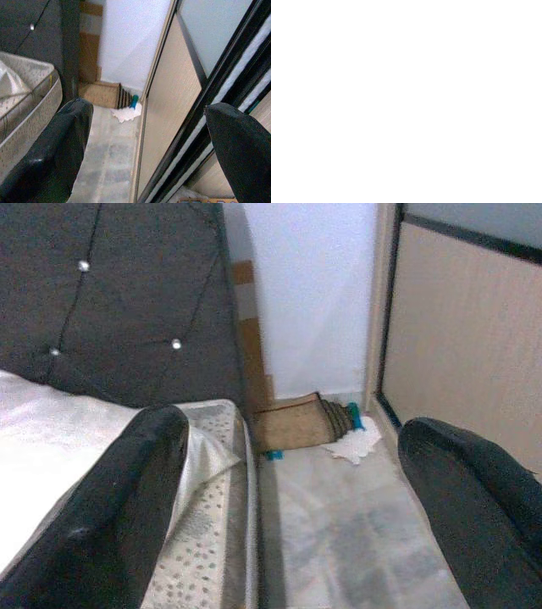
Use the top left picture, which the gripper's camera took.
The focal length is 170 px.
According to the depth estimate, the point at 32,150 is 57 mm from the camera.
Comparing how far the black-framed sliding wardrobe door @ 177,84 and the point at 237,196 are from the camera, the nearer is the point at 237,196.
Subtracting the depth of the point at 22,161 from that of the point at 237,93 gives 203 mm.
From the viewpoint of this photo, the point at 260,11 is 205 mm away.
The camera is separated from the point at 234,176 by 75 mm.
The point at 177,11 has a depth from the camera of 910 mm.
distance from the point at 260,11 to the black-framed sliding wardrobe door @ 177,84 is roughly 358 mm
